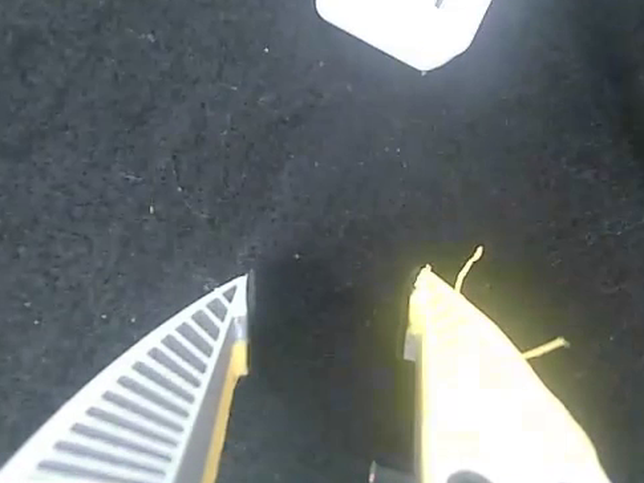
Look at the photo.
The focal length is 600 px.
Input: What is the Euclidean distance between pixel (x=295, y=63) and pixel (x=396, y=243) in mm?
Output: About 46mm.
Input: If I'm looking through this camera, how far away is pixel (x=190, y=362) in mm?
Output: The camera is 98mm from pixel (x=190, y=362).
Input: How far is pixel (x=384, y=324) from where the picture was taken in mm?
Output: It's about 142mm away.
